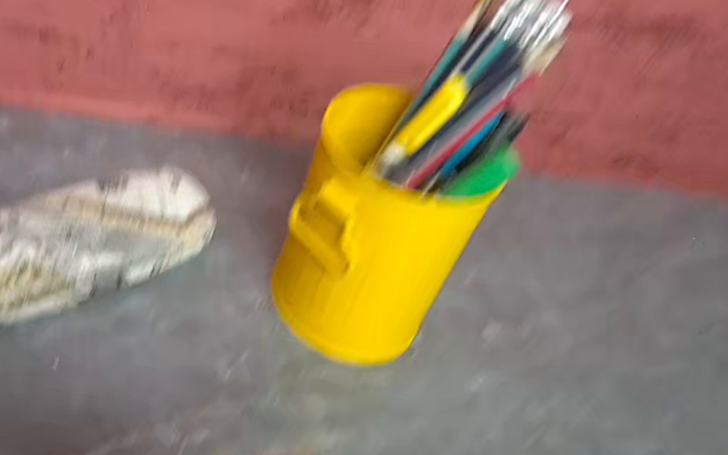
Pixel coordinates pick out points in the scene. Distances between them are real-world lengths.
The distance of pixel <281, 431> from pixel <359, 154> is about 0.147 metres.
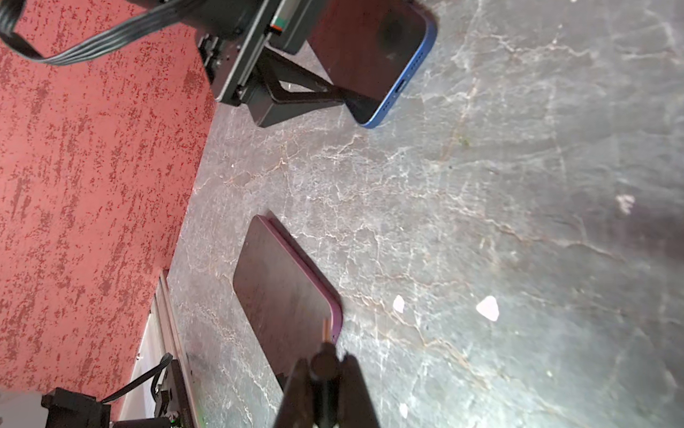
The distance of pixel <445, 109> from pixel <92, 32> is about 0.534 metres.
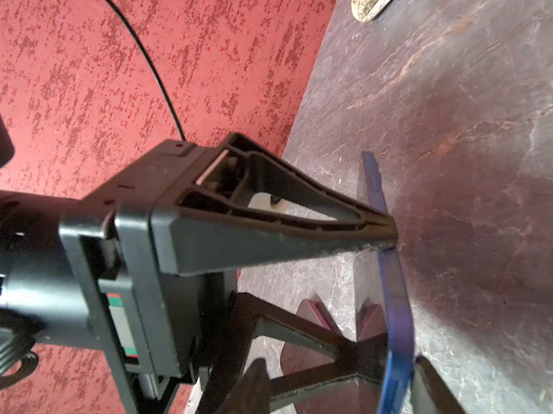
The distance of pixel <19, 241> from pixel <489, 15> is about 0.285 metres.
